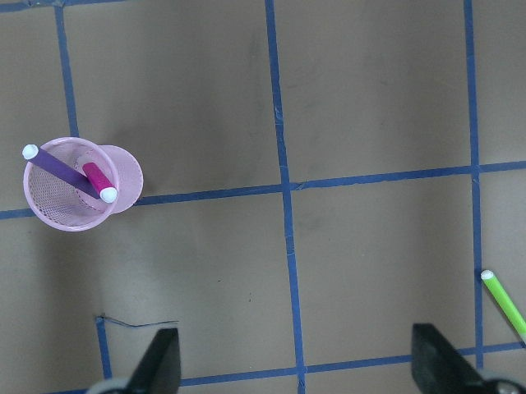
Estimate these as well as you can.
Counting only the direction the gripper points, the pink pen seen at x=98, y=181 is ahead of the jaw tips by 21.5 centimetres.
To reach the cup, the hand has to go left.
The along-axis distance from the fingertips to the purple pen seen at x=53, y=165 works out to 18.3 centimetres.
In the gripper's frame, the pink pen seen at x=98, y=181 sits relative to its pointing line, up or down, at 4.9 centimetres up.
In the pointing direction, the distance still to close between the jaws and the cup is 24.6 centimetres.
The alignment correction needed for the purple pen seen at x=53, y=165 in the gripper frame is 19.8 centimetres left and 6.6 centimetres up.
